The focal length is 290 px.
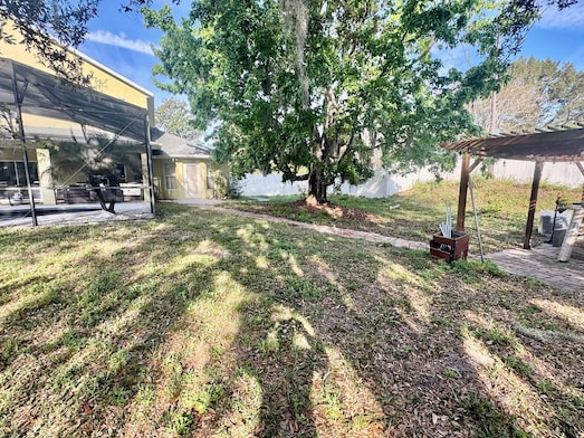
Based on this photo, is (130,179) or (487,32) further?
(130,179)

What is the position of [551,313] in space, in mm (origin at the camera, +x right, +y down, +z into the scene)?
(2995, 1100, 3417)

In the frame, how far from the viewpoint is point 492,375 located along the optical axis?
2.34 metres

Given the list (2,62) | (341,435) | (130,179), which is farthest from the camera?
(130,179)

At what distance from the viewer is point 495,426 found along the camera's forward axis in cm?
187

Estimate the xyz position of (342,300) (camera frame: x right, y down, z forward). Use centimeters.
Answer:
(62, 101, 361)

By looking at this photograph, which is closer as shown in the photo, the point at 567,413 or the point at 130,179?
the point at 567,413

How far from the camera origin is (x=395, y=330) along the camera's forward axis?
9.80ft

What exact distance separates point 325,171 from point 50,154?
33.0ft

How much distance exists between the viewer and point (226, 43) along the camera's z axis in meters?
7.38

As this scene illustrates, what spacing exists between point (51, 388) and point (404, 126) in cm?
967

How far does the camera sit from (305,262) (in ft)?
16.3

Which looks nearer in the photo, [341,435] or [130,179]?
[341,435]

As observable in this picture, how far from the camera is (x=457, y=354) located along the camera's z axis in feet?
8.54

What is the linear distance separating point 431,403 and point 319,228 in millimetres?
6337

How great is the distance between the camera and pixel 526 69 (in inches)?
865

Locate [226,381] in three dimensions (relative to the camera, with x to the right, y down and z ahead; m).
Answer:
(-0.51, 1.26, 2.19)

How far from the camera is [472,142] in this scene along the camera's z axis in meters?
5.62

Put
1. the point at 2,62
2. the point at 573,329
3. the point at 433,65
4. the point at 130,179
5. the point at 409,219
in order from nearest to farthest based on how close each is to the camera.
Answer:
the point at 573,329
the point at 2,62
the point at 433,65
the point at 409,219
the point at 130,179

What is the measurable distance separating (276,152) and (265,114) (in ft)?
4.17

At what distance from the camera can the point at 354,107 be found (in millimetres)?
8203

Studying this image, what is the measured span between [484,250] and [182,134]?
30459mm

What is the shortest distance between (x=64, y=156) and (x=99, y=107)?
5.27m
